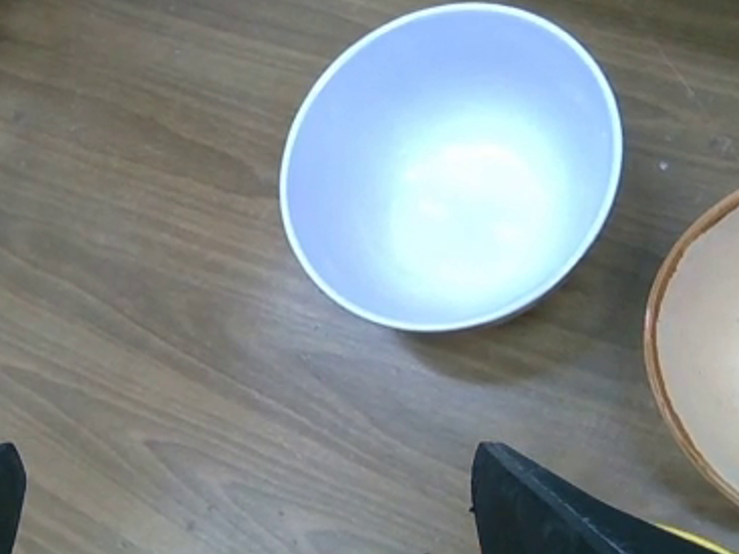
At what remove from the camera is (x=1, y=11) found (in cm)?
44.8

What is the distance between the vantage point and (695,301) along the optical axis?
262mm

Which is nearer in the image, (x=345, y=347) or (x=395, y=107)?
(x=395, y=107)

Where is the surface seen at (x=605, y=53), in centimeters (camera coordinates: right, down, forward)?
(9.2, -8.8, 33.7)

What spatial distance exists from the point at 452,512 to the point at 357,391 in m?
0.063

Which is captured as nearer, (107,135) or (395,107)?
(395,107)

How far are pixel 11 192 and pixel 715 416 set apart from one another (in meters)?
0.352

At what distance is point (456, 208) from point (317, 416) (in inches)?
4.07

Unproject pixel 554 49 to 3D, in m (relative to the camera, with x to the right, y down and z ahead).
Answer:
(0.061, -0.076, 0.283)

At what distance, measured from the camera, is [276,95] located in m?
0.379

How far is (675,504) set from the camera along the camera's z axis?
11.34 inches

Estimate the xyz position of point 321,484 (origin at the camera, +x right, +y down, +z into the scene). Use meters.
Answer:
(-0.020, 0.087, 0.327)

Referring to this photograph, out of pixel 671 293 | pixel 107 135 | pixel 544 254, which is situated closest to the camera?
pixel 671 293

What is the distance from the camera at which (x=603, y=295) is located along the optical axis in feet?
1.029

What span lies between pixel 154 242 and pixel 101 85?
0.097 meters

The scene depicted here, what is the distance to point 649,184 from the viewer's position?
319 millimetres

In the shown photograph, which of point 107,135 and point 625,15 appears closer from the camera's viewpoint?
point 625,15

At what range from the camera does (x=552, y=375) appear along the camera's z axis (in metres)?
0.311

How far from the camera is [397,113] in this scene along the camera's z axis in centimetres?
32.0

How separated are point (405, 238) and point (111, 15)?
216mm

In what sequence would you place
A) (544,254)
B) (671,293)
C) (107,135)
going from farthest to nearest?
(107,135), (544,254), (671,293)

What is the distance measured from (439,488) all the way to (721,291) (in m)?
0.124

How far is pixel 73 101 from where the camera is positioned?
0.416 meters
